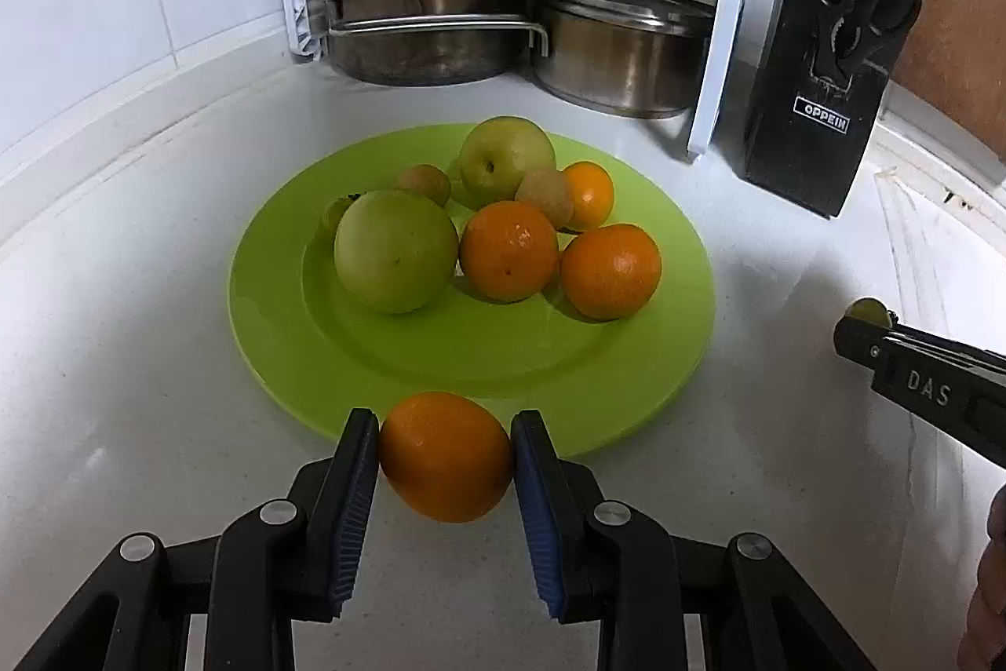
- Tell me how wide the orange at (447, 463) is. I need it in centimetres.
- Something like 3 centimetres.
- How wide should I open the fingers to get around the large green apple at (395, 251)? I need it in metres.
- 0.05 metres wide.
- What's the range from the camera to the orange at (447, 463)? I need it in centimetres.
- The orange at (447, 463) sits about 11 centimetres away.
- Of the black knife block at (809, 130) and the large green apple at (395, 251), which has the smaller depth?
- The large green apple, by the look of it.
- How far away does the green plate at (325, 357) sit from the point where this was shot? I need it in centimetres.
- 18 centimetres, roughly.
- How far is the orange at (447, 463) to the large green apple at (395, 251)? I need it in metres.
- 0.09 metres
